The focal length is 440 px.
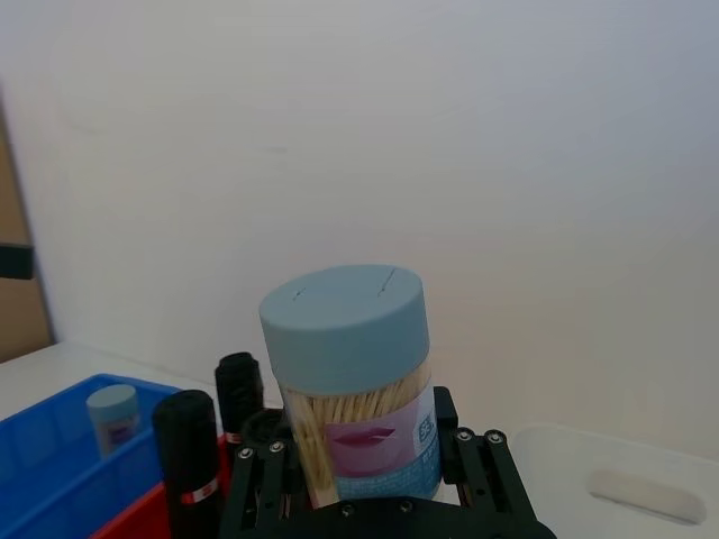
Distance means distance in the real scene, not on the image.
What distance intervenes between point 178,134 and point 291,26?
22.7cm

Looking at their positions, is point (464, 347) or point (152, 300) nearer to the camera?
point (464, 347)

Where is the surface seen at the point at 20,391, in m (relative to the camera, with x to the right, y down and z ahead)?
(-0.542, 0.195, 0.705)

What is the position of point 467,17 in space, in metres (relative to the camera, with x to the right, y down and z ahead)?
(0.099, -0.228, 0.395)

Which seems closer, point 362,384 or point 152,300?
point 362,384

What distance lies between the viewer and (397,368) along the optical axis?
0.11 m

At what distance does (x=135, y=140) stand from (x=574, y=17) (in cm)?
58.1

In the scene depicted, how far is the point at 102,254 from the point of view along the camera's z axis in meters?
0.76

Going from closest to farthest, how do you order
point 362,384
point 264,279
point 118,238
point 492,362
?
1. point 362,384
2. point 492,362
3. point 264,279
4. point 118,238

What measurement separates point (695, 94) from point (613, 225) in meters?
0.11

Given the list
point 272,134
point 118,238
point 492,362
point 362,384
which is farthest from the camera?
point 118,238

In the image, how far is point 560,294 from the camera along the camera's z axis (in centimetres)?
42.0

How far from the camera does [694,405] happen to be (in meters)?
0.39

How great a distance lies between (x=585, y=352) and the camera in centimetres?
42.2

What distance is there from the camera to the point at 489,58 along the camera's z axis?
1.300 ft

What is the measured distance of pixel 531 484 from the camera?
38.1 centimetres

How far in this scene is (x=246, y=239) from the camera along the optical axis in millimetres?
594

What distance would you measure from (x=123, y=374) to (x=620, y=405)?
2.407ft

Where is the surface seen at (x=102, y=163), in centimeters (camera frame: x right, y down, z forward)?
(-40.3, -16.9, 69.5)

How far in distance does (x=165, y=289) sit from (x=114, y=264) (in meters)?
0.13

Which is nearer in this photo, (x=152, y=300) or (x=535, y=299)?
(x=535, y=299)

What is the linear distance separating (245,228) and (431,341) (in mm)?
284

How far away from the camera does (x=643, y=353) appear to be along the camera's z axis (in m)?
0.40
